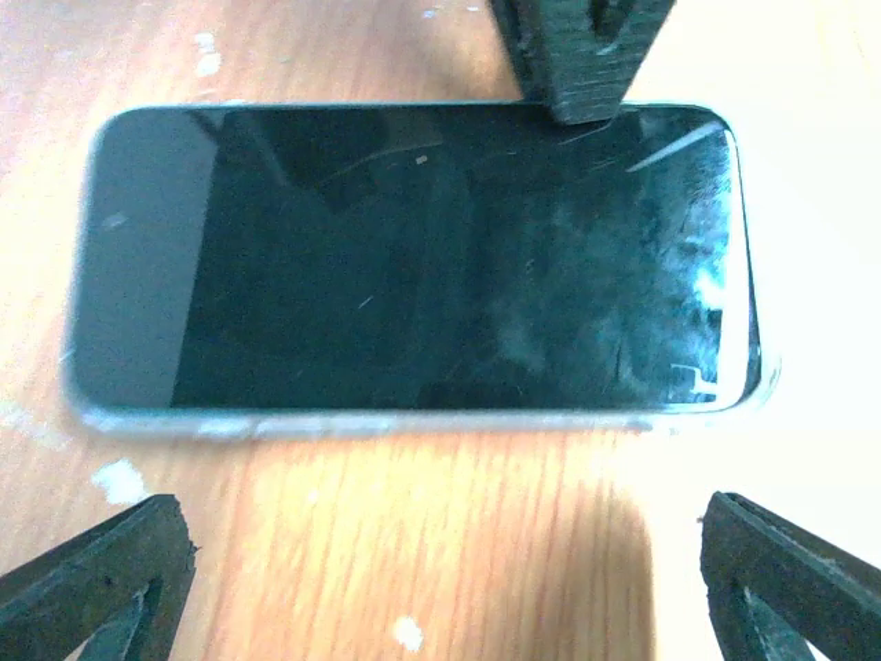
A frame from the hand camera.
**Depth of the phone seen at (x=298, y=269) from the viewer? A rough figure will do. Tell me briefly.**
I'd say 115 millimeters.

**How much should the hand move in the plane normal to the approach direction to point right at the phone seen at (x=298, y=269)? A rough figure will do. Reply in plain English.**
31 millimeters to the left and 35 millimeters up to line up with the phone seen at (x=298, y=269).

